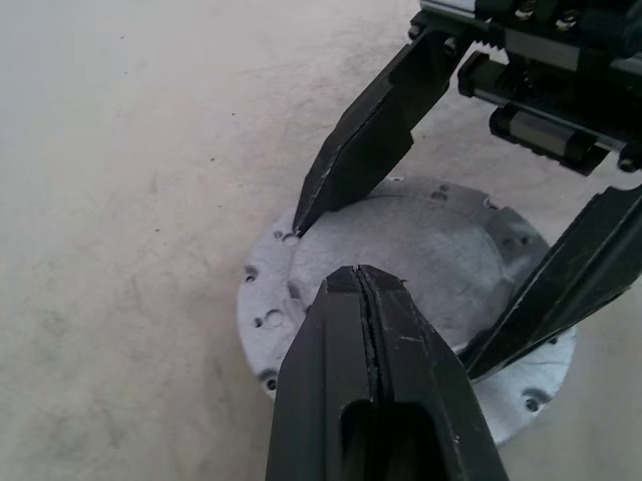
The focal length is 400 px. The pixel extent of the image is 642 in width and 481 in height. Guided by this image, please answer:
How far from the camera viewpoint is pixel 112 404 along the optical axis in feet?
0.451

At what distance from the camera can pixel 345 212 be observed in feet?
0.447

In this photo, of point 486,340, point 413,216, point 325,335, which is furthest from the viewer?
point 413,216

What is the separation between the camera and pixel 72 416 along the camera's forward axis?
0.447 ft

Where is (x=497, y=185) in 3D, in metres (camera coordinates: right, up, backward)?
(0.082, 0.026, -0.182)

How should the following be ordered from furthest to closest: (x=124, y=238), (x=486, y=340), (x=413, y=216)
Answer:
(x=124, y=238) > (x=413, y=216) > (x=486, y=340)

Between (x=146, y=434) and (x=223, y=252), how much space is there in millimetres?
75

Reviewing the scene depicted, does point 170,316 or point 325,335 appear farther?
point 170,316

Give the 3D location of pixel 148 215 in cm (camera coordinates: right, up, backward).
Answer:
(-8.4, 1.3, -19.5)

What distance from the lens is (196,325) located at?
0.504ft

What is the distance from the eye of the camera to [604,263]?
0.085m

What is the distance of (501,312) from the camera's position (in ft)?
0.344

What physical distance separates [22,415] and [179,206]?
0.103 meters

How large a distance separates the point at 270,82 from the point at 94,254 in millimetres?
151

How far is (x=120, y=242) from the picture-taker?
0.610 feet

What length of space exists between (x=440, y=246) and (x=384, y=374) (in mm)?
70

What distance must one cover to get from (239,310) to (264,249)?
23 millimetres

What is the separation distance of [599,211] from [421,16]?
0.273 ft

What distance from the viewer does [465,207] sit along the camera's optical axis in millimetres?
131

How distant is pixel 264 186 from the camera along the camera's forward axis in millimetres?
197

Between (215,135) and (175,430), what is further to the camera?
(215,135)

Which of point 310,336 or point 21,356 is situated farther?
point 21,356

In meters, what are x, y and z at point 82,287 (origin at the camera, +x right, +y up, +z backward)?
(-0.103, -0.019, -0.171)
